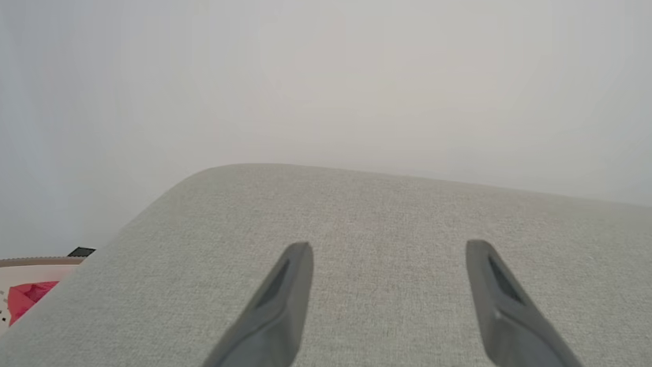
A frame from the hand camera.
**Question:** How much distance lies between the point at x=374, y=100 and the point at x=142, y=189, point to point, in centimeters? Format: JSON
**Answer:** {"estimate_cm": 50.1}

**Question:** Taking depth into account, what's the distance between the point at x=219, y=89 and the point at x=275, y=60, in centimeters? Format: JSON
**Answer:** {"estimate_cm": 11.4}

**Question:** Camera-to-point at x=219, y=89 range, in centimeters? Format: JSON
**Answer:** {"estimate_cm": 69.6}

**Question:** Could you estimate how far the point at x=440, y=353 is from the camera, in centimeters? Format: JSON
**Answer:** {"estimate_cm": 24.3}

